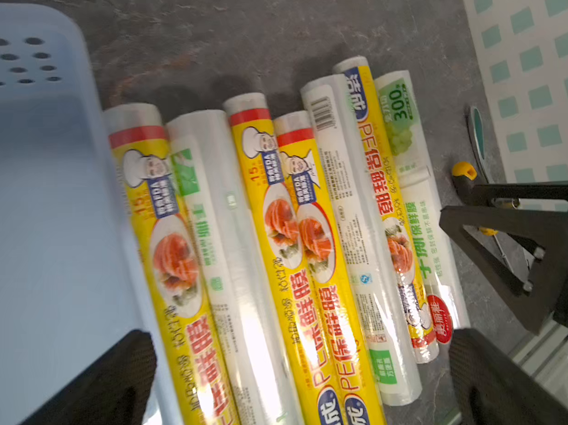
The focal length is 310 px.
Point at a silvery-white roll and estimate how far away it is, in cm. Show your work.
Pixel: (202, 147)
Endpoints: (208, 294), (267, 279)
Apparent span = √((267 − 208)² + (294 − 279)²) = 61 px
True span ≈ 4.5 cm
Depth = focal length × true span / apparent span = 310 × 4.5 / 61 = 22.9 cm
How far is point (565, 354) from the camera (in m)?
0.51
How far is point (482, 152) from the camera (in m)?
0.46
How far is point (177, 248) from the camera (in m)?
0.22
